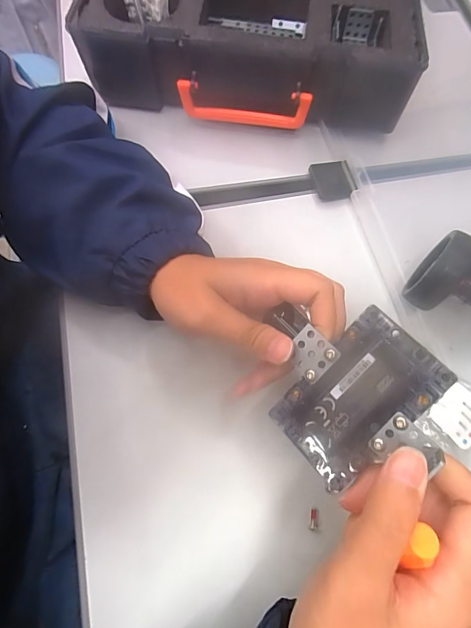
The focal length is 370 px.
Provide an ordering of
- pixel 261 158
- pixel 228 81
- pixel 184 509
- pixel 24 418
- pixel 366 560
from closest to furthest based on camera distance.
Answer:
1. pixel 366 560
2. pixel 184 509
3. pixel 228 81
4. pixel 261 158
5. pixel 24 418

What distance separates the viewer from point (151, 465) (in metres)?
0.28

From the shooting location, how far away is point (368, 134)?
347 mm

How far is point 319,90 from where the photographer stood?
312mm

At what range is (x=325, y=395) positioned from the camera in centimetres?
20.4

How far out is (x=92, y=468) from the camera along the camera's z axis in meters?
0.27

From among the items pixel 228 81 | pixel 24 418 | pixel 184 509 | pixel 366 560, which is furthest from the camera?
pixel 24 418

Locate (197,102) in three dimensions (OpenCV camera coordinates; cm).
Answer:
(-3.4, -19.8, 33.0)

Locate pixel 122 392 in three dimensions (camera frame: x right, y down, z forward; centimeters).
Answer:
(-8.4, 5.7, 28.3)

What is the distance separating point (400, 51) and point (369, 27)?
59 mm

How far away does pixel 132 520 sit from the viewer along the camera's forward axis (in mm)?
265

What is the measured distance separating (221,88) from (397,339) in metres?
0.27

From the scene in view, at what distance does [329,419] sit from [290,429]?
24 mm

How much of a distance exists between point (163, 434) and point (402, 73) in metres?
0.34

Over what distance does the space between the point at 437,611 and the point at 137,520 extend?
0.19 metres

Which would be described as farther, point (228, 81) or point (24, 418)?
point (24, 418)

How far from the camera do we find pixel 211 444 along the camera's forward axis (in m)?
0.28

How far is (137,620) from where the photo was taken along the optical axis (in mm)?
244

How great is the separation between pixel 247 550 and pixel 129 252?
0.708ft

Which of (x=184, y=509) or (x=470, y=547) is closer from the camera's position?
(x=470, y=547)

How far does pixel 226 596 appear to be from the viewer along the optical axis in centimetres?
24.9

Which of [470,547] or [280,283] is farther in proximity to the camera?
[280,283]

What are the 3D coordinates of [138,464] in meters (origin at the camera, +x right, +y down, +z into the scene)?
(-0.068, 0.106, 0.273)
